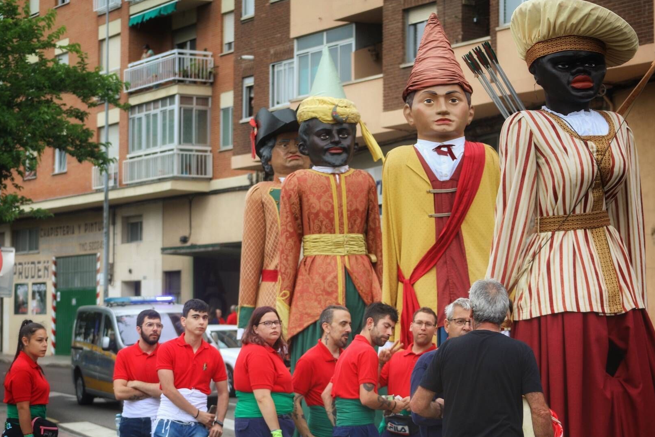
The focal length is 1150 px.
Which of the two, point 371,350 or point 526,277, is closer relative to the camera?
point 526,277

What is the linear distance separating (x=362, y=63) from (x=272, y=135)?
17.3 metres

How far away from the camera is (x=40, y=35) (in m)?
21.8

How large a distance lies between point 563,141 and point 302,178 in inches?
115

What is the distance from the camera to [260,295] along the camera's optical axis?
9293 millimetres

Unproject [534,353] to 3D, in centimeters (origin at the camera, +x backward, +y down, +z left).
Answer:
(-540, 63, -97)

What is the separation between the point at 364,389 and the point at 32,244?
3873cm

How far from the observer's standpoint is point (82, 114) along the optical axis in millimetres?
23515

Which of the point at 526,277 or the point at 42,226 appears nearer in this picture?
the point at 526,277

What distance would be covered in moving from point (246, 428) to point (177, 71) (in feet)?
93.6

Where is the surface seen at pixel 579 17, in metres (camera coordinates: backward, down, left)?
(-5.76, -1.00, -1.26)

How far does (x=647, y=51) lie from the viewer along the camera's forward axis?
18.2 metres

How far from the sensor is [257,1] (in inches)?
1251

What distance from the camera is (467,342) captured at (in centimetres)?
529

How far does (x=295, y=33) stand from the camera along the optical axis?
28677mm

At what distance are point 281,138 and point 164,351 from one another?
226 cm

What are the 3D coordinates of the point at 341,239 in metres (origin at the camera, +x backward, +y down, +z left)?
(-8.29, 0.15, -0.10)

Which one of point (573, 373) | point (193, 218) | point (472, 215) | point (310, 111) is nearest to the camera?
point (573, 373)

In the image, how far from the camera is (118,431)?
922cm

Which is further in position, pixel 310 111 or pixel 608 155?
pixel 310 111

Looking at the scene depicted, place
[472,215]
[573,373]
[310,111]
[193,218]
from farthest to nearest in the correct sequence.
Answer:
[193,218] > [310,111] > [472,215] > [573,373]

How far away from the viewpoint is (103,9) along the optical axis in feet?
129

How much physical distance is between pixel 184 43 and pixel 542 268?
32.5 metres
